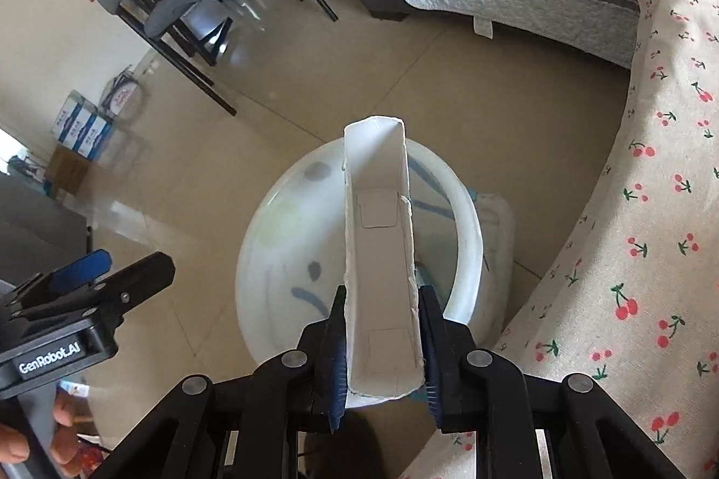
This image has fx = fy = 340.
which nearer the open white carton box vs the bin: open white carton box
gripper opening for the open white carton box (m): 0.02
